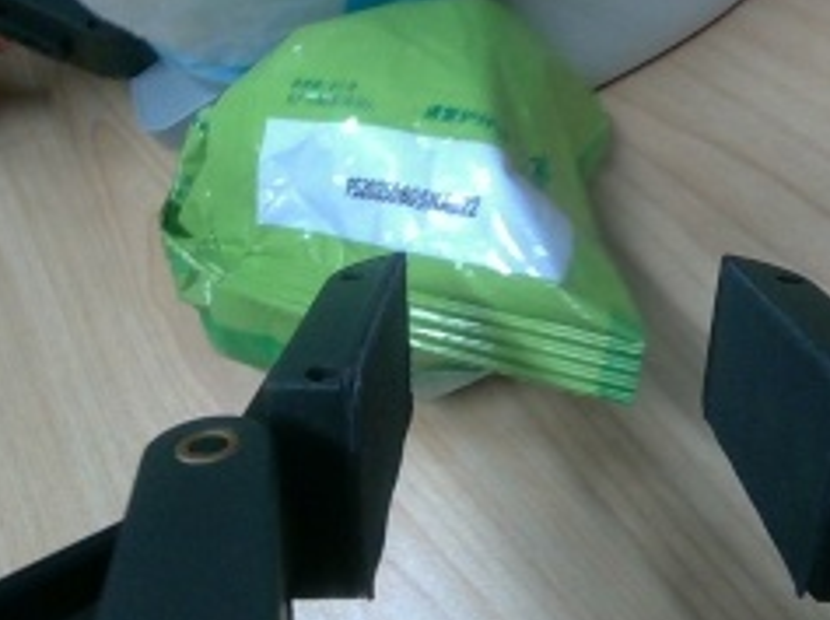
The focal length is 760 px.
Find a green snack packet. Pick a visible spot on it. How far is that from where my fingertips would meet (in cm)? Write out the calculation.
Where the fingertips would meet: at (545, 327), depth ≈ 11.2 cm
Green snack packet: at (407, 134), depth ≈ 13.4 cm
Forward = object depth - fingertip depth = 13.4 - 11.2 = 2.2 cm
Right of the fingertips ≈ -2.2 cm
Down from the fingertips ≈ -3.3 cm
Straight-line distance = √(forward² + right² + down²) = √(2.2² + (-2.2)² + (-3.3)²) = 4.5 cm
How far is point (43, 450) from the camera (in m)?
0.198
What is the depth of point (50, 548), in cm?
18.2
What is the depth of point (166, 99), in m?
0.229
